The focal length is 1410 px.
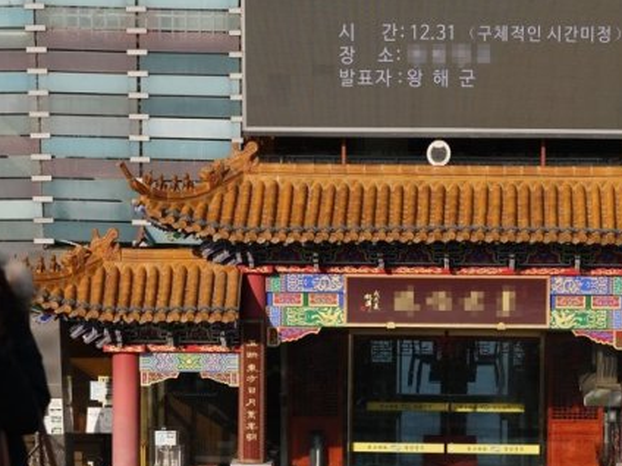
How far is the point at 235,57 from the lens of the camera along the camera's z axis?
71.4 ft

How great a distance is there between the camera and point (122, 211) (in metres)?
22.1

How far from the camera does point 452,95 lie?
67.9 feet

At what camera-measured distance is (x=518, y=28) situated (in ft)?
67.4

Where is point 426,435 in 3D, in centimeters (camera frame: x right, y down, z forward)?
(179, 316, 2182)

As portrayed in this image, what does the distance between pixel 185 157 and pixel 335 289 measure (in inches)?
144

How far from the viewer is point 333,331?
885 inches

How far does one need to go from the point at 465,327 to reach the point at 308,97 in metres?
4.11

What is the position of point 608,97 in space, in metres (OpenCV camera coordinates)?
(4.36, -2.00, 20.51)

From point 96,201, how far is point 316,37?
4.33 meters

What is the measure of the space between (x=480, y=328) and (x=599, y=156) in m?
3.25

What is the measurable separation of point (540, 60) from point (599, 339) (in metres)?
4.20

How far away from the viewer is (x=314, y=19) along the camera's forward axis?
68.1 ft

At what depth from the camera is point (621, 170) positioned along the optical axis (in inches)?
775

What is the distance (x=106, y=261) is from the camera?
20385 mm

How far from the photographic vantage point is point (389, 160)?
70.6 feet

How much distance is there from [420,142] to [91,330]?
5736 mm

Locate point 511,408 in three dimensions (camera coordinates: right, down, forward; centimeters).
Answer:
(312, 274, 2183)
